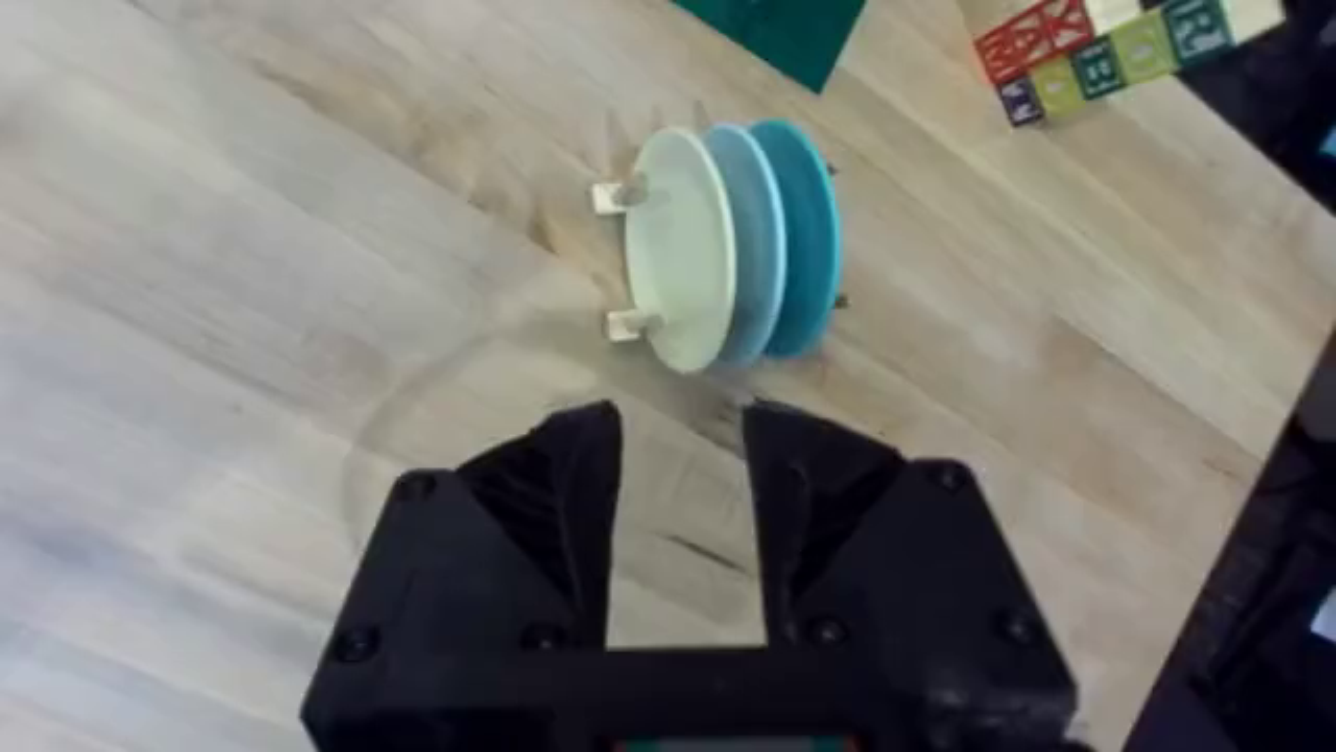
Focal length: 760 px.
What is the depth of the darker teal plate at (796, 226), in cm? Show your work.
Actual size ~ 9.9 cm
Edge pixels: (788, 123), (807, 350)
Apparent size = sqrt((807 - 788)**2 + (350 - 123)**2) = 228 px
Depth = focal length * actual size / apparent size = 760 * 9.9 / 228 = 33.0 cm
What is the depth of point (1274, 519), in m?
1.698
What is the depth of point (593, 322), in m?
0.416
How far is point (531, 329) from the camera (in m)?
0.408
